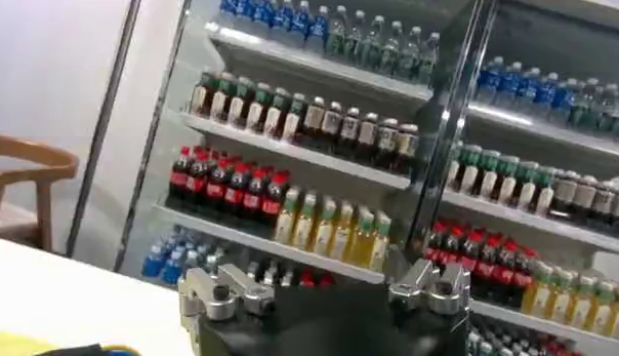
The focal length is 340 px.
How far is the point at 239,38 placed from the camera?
1.292 metres

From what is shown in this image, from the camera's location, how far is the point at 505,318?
118.4 cm

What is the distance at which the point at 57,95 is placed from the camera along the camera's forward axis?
1889 mm

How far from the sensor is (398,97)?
1352 millimetres

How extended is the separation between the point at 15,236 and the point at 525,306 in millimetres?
1981

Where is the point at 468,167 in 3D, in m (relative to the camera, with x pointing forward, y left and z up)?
(1.244, -0.590, 0.038)

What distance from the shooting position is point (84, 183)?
1853 mm

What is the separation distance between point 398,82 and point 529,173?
59.7 cm

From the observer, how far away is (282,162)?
1.589 m

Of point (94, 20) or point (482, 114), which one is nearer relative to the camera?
point (482, 114)

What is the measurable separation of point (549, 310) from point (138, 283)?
1391 millimetres

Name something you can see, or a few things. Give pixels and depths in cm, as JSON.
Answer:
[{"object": "shirt", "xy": [7, 345], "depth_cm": 31.4}]

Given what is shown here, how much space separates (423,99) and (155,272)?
118.8 cm

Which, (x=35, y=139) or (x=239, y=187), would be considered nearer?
(x=239, y=187)

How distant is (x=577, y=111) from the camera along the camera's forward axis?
1266 millimetres

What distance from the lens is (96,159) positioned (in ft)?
6.111

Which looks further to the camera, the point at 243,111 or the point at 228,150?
the point at 228,150

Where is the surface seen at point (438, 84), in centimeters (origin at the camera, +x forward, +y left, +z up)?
(122.5, -46.6, 33.7)
